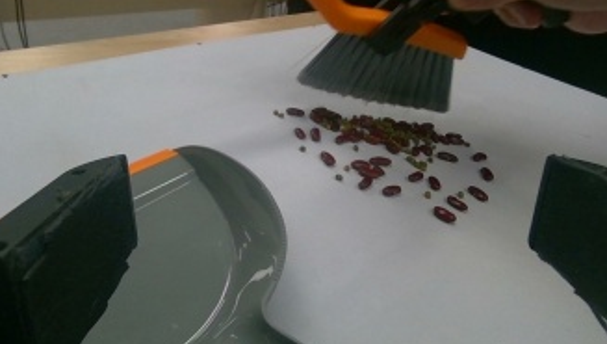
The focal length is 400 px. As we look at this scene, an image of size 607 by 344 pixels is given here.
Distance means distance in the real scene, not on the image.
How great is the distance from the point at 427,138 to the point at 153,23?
1.475 metres

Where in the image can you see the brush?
[379,69]

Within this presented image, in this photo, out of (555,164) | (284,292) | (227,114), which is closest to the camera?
(555,164)

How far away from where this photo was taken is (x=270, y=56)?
1.549ft

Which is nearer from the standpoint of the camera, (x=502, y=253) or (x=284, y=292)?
(x=284, y=292)

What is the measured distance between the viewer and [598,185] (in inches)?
3.06

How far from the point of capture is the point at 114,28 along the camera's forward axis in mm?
1460

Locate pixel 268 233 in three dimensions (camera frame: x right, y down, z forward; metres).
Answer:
(-0.019, 0.032, 0.215)

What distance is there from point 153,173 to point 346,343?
0.159 metres

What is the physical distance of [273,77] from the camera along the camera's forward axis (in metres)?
0.426

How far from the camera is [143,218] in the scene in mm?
233

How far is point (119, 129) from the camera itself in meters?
0.306

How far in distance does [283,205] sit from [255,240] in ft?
0.165

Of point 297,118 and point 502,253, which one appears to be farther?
point 297,118

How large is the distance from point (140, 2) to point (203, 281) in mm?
1543

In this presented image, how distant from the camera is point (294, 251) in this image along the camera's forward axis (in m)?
0.238

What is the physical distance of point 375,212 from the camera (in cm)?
28.0

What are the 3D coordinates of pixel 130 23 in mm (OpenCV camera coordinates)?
(-656, -564, 1489)
